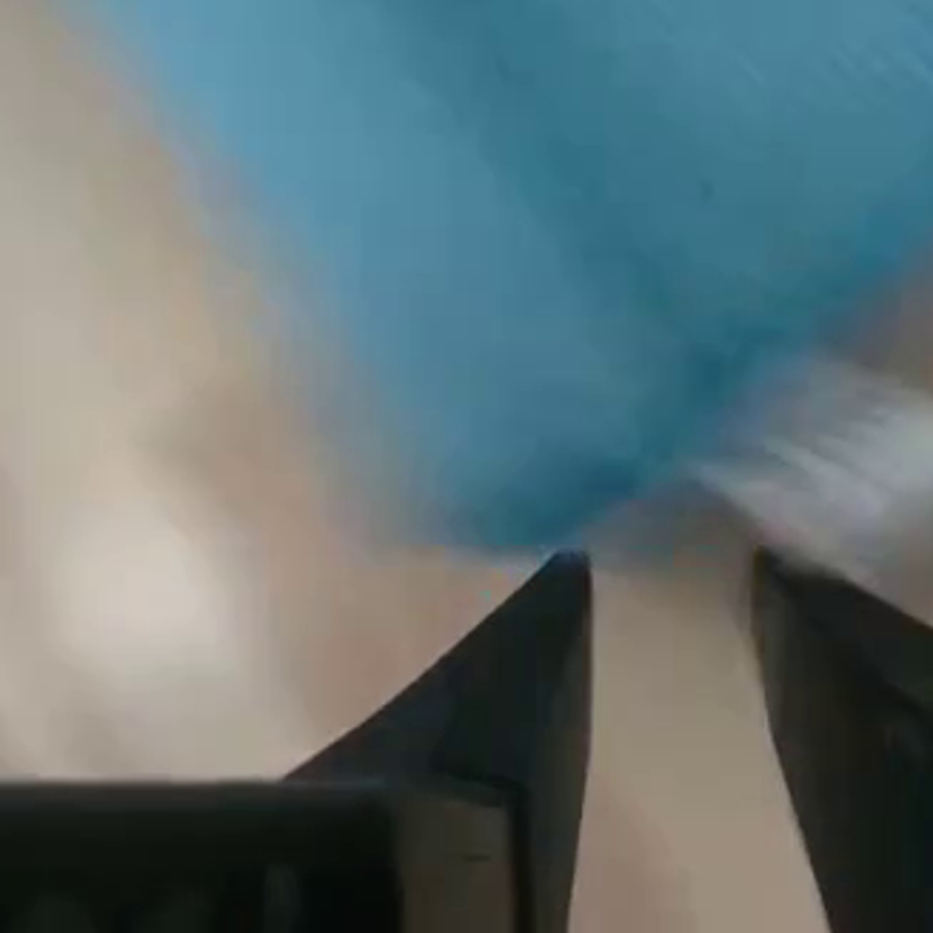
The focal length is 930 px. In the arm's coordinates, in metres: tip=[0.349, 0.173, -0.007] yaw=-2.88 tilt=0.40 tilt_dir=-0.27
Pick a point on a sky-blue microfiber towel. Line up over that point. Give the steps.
Sky-blue microfiber towel: at (597, 132)
Spot straight below the gripper: (680, 575)
Offset right in the picture ≈ -0.011 m
Offset up in the picture ≈ 0.052 m
Picture right, in the arm's axes = (cos(yaw), sin(yaw)) = (cos(-2.88), sin(-2.88)) = (-0.966, -0.259)
Picture up, in the arm's axes = (-sin(yaw), cos(yaw)) = (0.259, -0.966)
Move = offset right · picture right + offset up · picture up = -0.011 · (-0.966, -0.259) + 0.052 · (0.259, -0.966) = (0.024, -0.047) m
Goal = tip + move = (0.349, 0.173) + (0.024, -0.047) = (0.373, 0.126) m
Distance to move = √(0.024² + (-0.047)²) = 0.053 m
Already lined up (within 0.02 m)? 0.053 ≥ 0.02, so no
